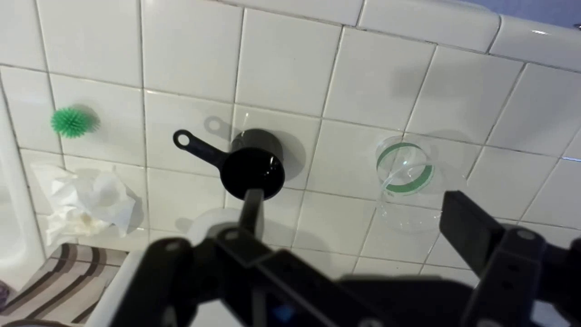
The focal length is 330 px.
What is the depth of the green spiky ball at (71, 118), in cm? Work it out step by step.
Real span ≈ 3.6 cm
Edges: (71, 107), (71, 137)
Span in the image = 137 − 107 = 30 px
Depth = focal length × real span / span in the image = 330 × 3.6 / 30 = 39.6 cm
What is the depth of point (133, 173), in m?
0.461
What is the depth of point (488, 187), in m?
0.478
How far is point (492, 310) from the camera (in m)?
0.074
